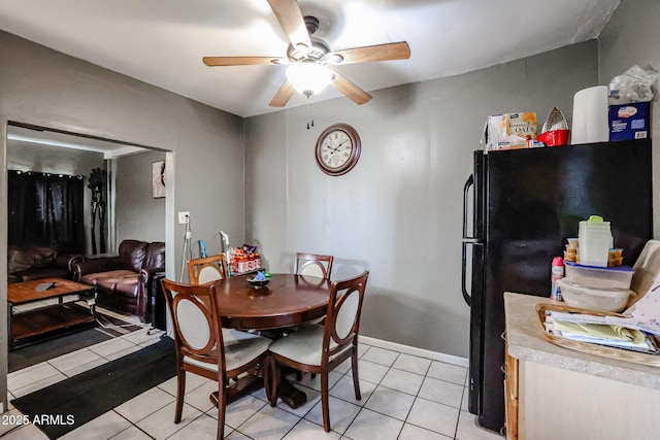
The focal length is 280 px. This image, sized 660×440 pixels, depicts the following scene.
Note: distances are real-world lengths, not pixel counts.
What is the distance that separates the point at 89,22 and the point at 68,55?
587 millimetres

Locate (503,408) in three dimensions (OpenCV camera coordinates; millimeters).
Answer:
(994, 1080, 1628)

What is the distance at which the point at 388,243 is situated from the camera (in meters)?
2.70

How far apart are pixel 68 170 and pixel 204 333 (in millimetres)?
5395

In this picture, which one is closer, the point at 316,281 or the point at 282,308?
the point at 282,308

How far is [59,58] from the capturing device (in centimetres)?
208

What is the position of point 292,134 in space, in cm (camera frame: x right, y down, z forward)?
(-43, -97, 322)

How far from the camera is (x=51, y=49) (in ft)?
6.70

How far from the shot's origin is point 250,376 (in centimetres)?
212

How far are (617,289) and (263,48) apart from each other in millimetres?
2397

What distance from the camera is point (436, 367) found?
7.85 ft

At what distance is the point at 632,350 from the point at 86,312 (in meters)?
4.76

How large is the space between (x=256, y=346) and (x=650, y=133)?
2359 mm

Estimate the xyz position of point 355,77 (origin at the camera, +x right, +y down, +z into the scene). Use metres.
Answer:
(0.22, -1.25, 2.50)

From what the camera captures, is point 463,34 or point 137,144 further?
point 137,144

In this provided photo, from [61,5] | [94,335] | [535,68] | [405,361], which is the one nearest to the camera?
[61,5]

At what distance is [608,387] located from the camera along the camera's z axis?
2.59 ft

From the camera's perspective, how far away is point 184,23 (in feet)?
5.79

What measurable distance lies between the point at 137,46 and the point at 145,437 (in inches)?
100

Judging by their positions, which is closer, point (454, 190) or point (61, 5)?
point (61, 5)

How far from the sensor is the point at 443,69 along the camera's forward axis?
91.4 inches

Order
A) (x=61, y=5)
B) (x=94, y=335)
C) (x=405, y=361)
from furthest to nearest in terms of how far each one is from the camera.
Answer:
(x=94, y=335) → (x=405, y=361) → (x=61, y=5)

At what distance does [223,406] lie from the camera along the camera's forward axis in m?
1.56
